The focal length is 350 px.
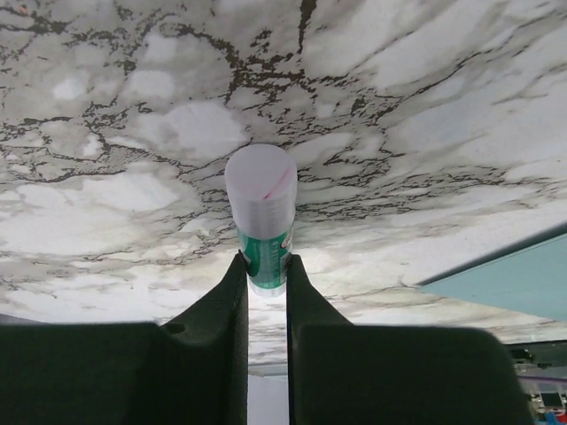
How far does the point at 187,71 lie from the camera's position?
0.08m

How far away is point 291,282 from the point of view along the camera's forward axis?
0.11 meters

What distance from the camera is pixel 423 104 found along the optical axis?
0.09m

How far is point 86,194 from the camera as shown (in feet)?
0.41

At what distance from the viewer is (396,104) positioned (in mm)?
86

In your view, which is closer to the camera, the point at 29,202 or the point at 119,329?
the point at 119,329

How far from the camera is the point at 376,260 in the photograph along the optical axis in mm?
168

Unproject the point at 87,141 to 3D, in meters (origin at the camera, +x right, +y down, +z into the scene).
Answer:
(-0.058, -0.022, 0.100)

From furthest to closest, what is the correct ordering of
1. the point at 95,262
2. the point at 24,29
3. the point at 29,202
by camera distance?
the point at 95,262 > the point at 29,202 > the point at 24,29

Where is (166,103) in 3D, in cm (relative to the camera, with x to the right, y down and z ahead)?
(-3.1, -2.9, 8.8)

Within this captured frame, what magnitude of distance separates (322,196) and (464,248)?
7.7 cm

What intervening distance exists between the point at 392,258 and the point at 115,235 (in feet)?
0.42

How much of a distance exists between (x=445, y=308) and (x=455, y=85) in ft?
0.63

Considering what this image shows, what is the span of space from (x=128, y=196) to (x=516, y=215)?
14.4 centimetres

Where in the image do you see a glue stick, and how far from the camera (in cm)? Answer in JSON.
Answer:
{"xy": [261, 190], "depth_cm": 9.2}

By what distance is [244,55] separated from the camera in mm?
76

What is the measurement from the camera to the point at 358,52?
0.244ft

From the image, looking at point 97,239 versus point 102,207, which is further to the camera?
point 97,239
